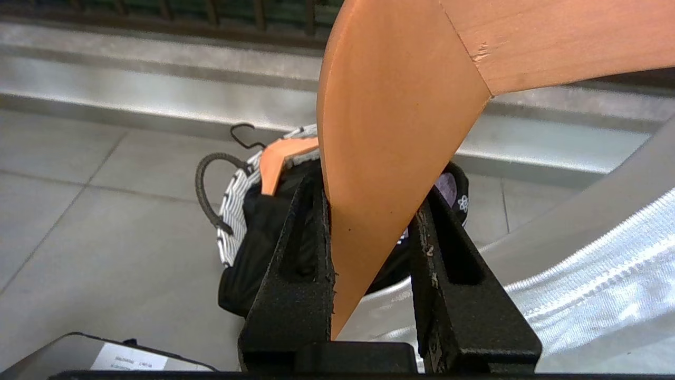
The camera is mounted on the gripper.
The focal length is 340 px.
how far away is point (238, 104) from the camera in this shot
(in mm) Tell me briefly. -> It's 971 mm away.
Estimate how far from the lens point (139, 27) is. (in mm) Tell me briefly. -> About 900 mm from the camera.
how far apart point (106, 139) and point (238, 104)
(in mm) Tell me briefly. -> Looks like 472 mm.
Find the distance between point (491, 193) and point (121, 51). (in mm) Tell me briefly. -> 1071 mm
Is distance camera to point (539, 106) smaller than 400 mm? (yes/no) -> no
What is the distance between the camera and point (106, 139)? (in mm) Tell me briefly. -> 1078 mm or so.
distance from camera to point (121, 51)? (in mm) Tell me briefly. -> The depth is 896 mm.
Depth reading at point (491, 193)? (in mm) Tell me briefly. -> Roughly 969 mm.
